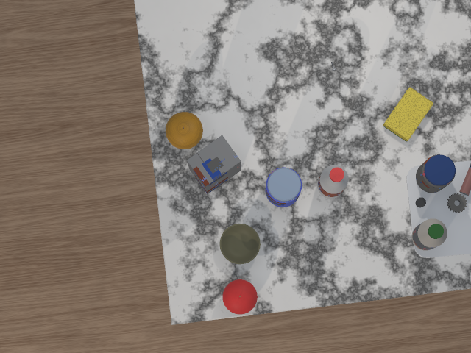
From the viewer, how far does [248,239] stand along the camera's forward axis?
334.8 centimetres

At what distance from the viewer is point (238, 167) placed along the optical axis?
10.703 ft

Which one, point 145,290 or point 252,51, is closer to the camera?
point 252,51

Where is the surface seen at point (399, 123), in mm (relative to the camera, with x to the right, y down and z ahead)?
(364, -116, 3339)

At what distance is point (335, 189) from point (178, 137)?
370 mm

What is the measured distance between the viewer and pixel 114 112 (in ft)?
13.216

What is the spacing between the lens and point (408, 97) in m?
3.345

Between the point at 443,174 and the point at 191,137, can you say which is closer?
the point at 443,174

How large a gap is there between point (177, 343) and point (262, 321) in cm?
23.0

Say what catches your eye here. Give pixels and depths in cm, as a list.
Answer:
- gear [456,207]: 316.7 cm

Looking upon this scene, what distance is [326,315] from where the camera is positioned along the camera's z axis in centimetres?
397.0

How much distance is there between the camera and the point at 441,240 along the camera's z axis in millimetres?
3035

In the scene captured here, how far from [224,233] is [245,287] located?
134 millimetres

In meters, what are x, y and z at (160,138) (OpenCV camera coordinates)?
(-0.167, -0.085, 3.377)

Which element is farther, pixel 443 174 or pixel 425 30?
pixel 425 30

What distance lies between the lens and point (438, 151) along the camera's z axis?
3370mm

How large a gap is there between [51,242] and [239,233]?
0.814m

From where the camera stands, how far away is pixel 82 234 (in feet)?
13.106
